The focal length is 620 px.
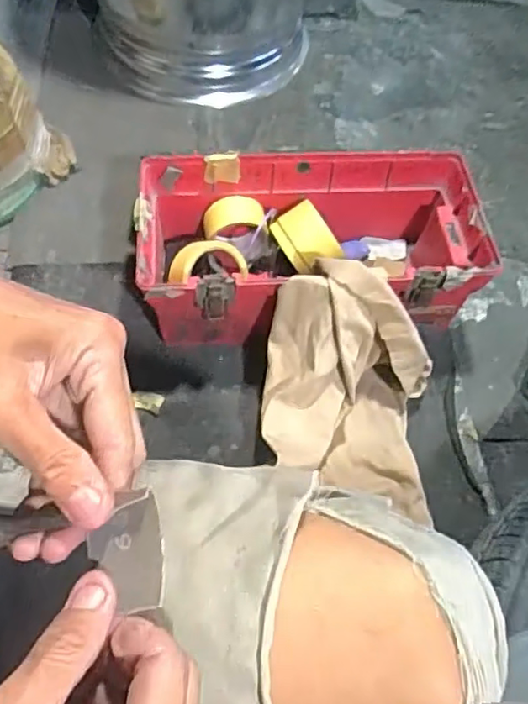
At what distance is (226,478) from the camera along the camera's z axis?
0.348 metres

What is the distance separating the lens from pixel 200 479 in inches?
13.86

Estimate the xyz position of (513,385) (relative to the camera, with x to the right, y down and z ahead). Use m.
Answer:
(0.328, 0.042, 0.822)

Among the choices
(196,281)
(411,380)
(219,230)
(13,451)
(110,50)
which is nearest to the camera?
(13,451)

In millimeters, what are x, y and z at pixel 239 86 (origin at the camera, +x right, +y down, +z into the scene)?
(-44, -468, 1046)

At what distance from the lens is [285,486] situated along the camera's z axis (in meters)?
0.329

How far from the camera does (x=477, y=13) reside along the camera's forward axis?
1193mm

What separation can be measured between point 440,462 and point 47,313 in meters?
0.618

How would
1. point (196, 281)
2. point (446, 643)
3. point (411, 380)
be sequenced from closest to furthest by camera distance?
1. point (446, 643)
2. point (196, 281)
3. point (411, 380)

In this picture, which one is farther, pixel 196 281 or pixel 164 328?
pixel 164 328

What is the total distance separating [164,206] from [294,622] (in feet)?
2.116

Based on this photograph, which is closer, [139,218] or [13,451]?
[13,451]

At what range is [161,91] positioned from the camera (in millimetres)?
1052

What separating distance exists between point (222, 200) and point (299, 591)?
608mm

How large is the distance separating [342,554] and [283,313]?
42.9cm

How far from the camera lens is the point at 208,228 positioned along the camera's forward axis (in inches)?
32.98

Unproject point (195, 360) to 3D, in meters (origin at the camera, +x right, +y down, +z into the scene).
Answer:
(-0.091, 0.010, 0.824)

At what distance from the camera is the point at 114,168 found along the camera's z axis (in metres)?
0.974

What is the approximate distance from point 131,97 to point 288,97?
0.934 ft

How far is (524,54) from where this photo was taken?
3.823ft

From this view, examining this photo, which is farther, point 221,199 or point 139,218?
point 221,199

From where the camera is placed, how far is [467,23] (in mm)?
1158

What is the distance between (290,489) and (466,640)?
10.2 centimetres
